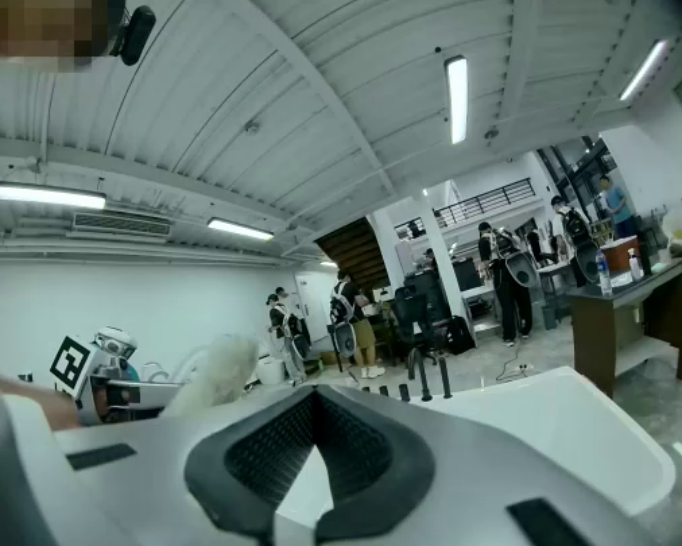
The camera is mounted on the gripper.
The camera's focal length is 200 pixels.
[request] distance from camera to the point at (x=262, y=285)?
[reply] Estimated at 445 cm.
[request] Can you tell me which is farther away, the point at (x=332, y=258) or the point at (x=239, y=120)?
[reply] Looks like the point at (x=332, y=258).
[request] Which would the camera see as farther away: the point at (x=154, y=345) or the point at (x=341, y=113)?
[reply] The point at (x=154, y=345) is further.
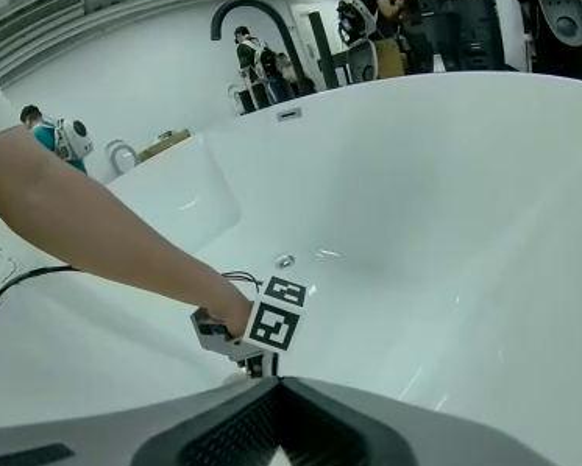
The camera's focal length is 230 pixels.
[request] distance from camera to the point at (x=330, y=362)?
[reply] Estimated at 46 cm.
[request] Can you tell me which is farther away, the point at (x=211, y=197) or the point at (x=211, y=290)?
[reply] Looks like the point at (x=211, y=197).
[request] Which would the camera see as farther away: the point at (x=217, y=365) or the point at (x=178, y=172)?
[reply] The point at (x=178, y=172) is further.
